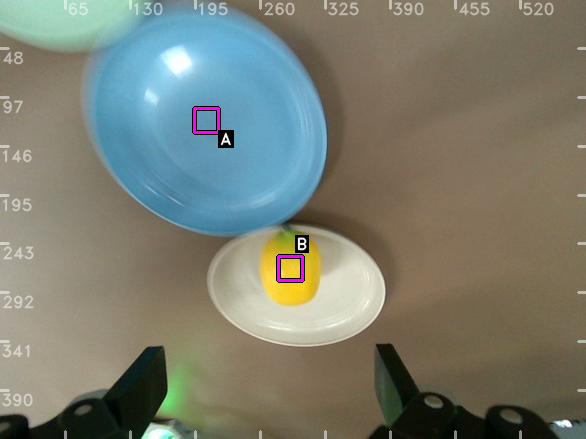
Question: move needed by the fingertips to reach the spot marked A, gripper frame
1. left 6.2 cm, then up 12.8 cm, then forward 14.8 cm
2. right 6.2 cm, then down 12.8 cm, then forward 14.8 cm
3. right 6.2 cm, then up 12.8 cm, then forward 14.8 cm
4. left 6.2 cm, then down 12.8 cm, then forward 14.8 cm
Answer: 1

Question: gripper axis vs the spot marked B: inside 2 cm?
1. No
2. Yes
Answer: 2

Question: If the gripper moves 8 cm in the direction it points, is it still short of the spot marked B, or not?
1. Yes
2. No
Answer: 1

